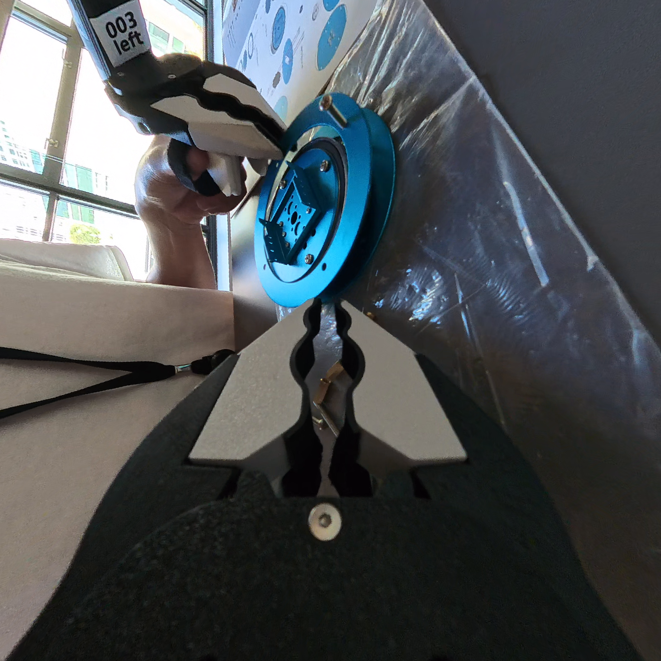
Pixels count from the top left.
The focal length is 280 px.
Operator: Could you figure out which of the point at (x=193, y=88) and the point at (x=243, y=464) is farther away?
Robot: point at (x=193, y=88)
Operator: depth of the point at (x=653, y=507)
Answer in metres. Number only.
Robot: 0.066
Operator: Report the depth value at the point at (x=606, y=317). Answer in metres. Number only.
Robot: 0.075
